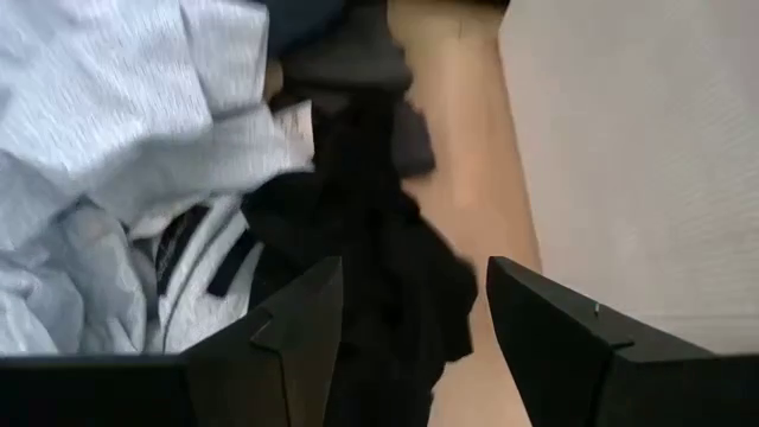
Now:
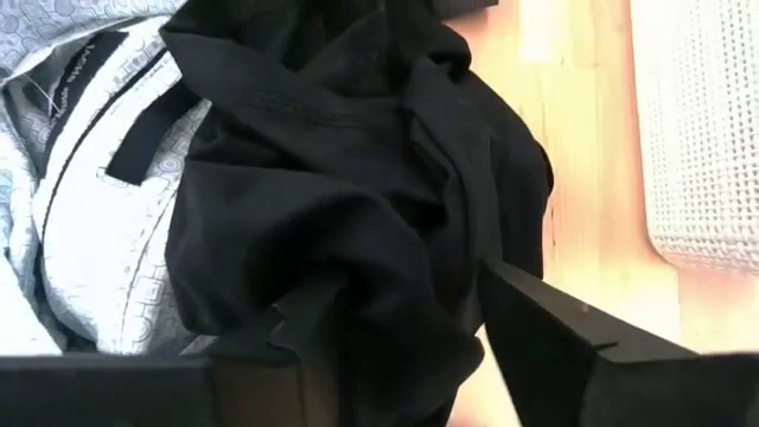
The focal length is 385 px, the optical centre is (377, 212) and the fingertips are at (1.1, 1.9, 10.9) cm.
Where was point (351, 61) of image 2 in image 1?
[345, 220]
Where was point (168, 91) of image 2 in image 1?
[239, 239]
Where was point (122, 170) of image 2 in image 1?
[215, 289]
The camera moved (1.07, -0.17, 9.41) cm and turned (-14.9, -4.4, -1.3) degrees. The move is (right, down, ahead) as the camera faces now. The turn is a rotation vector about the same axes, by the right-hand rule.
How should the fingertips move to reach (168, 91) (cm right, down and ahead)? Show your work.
In image 1: (239, 239)
Lens distortion: small
Without the rotation = (239, 239) rotated by (14.9, 4.4, 1.3) degrees = (270, 136)
Parallax in x = 270 - 168 = 102 px
Pixels from centre = 270 - 377 = -107 px
Depth = (focal length × move right - pixels from centre × move ahead) / parallax = (385 × 1.07 - (-107) × 9.41) / 102 = (411.95 - (-1006.87)) / 102 = 1418.82 / 102 = 13.9 cm
Right of the camera = (x - centre x) × depth / focal length = (168 - 377) × 13.9 / 385 = -7.5 cm
Down from the camera = (y - centre y) × depth / focal length = (91 - 212) × 13.9 / 385 = -4.4 cm
From the fingertips = (right, down, depth) - fingertips = (-7.5, -4.4, 13.9) - (1.1, 1.9, 10.9) = (-8.6, -6.3, 3.0) cm
If I closed now, would that point be between the fingertips? no
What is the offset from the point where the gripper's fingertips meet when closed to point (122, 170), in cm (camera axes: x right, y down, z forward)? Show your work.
In image 1: (215, 289)
Lens distortion: small
Without the rotation = (215, 289) rotated by (14.9, 4.4, 1.3) degrees = (251, 184)
Parallax in x = 251 - 122 = 129 px
Pixels from centre = 251 - 377 = -126 px
Depth = (focal length × move right - pixels from centre × move ahead) / parallax = (385 × 1.07 - (-126) × 9.41) / 129 = (411.95 - (-1185.66)) / 129 = 1597.61 / 129 = 12.4 cm
Right of the camera = (x - centre x) × depth / focal length = (122 - 377) × 12.4 / 385 = -8.2 cm
Down from the camera = (y - centre y) × depth / focal length = (170 - 212) × 12.4 / 385 = -1.4 cm
From the fingertips = (right, down, depth) - fingertips = (-8.2, -1.4, 12.4) - (1.1, 1.9, 10.9) = (-9.3, -3.3, 1.5) cm
If I closed now, would that point be between the fingertips? no
